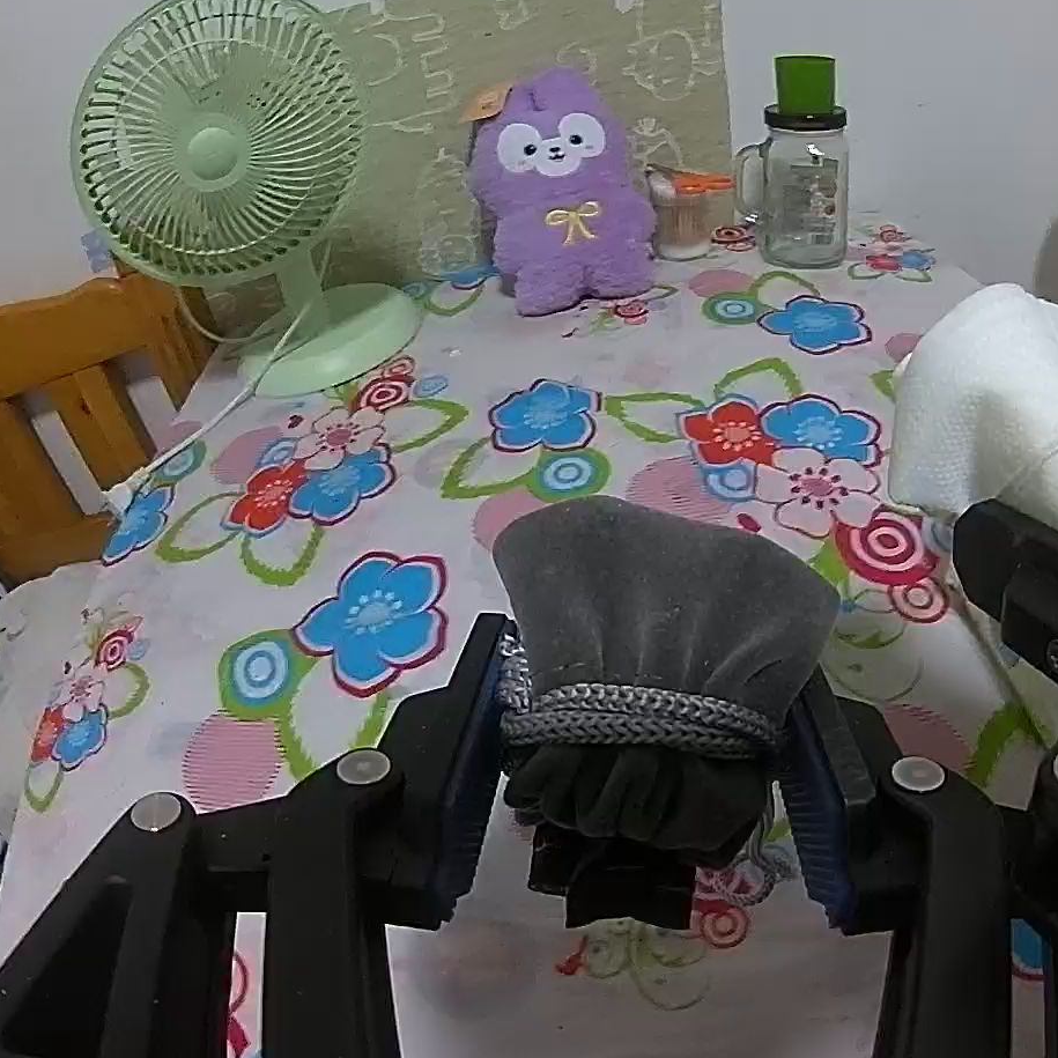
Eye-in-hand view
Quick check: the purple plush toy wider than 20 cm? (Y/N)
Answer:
N
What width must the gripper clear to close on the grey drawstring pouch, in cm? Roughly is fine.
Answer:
4
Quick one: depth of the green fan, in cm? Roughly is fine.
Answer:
36
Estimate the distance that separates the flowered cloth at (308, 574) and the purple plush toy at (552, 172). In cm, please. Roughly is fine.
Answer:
36
